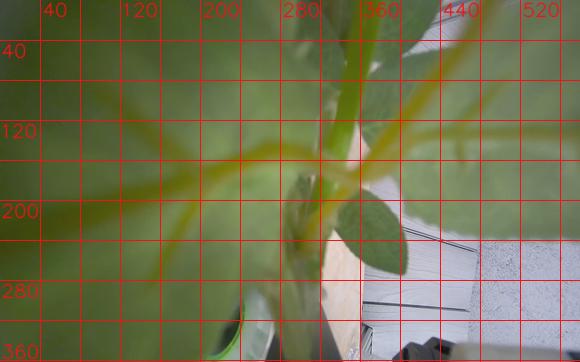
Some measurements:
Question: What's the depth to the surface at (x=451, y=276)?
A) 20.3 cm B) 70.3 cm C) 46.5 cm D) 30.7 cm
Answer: C

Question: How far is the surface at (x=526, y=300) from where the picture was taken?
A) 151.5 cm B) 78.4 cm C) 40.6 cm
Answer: C

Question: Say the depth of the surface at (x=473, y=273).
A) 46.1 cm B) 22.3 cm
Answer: A

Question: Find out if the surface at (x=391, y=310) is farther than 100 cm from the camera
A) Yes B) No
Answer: B

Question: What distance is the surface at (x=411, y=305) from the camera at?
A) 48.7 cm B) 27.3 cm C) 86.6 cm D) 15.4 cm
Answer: A

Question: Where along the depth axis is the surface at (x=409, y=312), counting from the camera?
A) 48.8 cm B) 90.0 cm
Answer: A

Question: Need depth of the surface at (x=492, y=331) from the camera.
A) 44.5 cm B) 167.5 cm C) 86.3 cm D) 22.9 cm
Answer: A

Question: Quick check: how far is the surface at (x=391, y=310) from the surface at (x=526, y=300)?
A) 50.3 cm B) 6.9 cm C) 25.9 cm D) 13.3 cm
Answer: C

